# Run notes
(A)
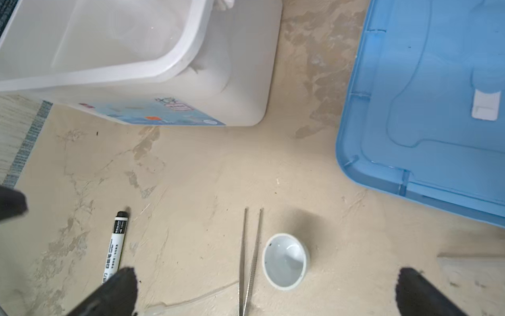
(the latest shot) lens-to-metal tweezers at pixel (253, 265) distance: 12.0 inches
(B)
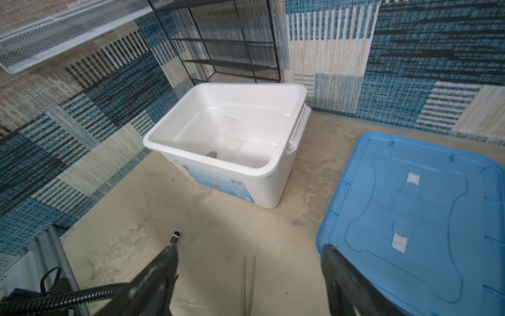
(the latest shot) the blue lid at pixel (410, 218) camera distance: 12.9 inches
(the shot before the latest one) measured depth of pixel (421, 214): 9.5 inches
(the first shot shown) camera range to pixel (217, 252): 13.0 inches
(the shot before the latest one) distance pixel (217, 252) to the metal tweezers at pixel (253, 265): 1.9 inches
